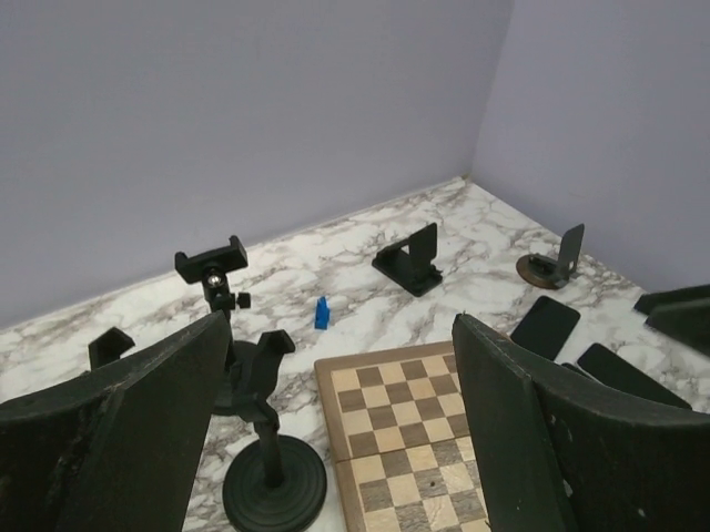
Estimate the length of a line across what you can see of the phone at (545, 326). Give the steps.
Physical size ≈ 7.0 cm
Endpoints: (526, 314), (566, 339)
Size in pixels = √((566 − 526)² + (339 − 314)²) = 47 px
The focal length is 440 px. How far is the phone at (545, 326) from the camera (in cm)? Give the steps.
Depth = focal length × physical size / size in pixels = 440 × 7.0 / 47 = 65.5 cm
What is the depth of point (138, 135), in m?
0.58
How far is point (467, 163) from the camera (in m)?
1.06
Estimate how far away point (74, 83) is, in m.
0.51
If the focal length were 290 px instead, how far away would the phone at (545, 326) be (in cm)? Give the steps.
Depth = focal length × physical size / size in pixels = 290 × 7.0 / 47 = 43.2 cm
